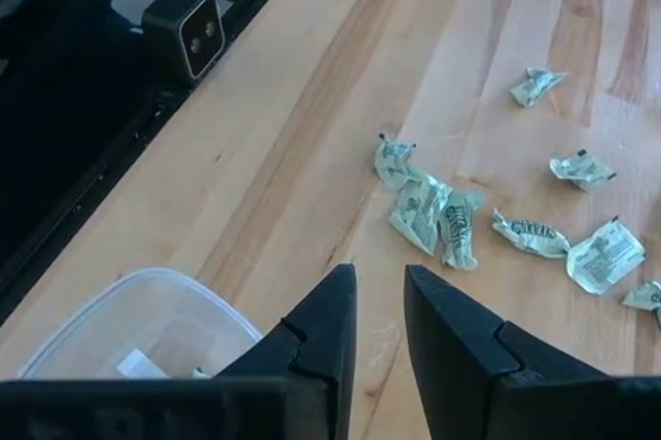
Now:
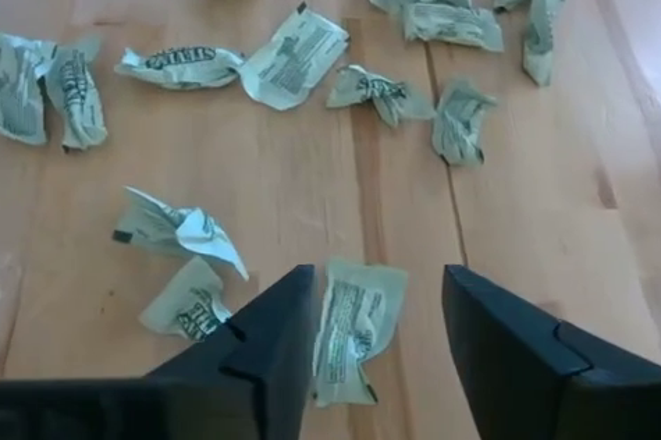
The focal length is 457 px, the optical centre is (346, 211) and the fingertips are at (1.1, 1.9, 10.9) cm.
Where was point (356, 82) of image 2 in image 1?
[652, 294]
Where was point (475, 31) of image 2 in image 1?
out of view
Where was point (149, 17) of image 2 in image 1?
[504, 187]
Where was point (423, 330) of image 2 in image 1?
out of view
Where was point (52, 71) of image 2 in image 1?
[444, 207]
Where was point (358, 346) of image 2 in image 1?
out of view
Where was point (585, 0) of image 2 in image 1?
out of view
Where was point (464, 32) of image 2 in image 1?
out of view
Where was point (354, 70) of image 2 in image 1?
[655, 285]
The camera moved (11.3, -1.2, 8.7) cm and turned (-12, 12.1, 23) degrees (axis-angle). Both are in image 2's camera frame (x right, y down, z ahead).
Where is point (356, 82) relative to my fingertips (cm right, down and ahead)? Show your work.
Match in image 1: (652, 294)
Lens distortion: small
With the camera's turn undone = (652, 294) rotated by (12, -12.1, -23) degrees = (521, 100)
Parallax in x = 521 − 356 = 165 px
Pixels from centre = 521 − 346 = 175 px
Depth = (focal length × move right − pixels from centre × move ahead) / parallax = (457 × 11.3 − 175 × 8.7) / 165 = (5164.1 − 1522.5) / 165 = 3641.6 / 165 = 22.1 cm
Right of the camera = (x − centre x) × depth / focal length = (356 − 346) × 22.1 / 457 = 0.5 cm
Down from the camera = (y − centre y) × depth / focal length = (82 − 211) × 22.1 / 457 = -6.2 cm
From the fingertips = (right, down, depth) − fingertips = (0.5, -6.2, 22.1) − (1.1, 1.9, 10.9) = (-0.6, -8.1, 11.2) cm
Between the fingers? no
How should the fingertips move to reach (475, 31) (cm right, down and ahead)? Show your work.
Match in image 1: out of view, so can't triangulate
Depth ≈ 24.3 cm
Right of the camera = (x − centre x) × depth / focal length = (475 − 346) × 24.3 / 457 = 6.9 cm
Down from the camera = (y − centre y) × depth / focal length = (31 − 211) × 24.3 / 457 = -9.6 cm
From the fingertips = (right, down, depth) − fingertips = (6.9, -9.6, 24.3) − (1.1, 1.9, 10.9) = (5.8, -11.5, 13.4) cm
Between the fingers? no
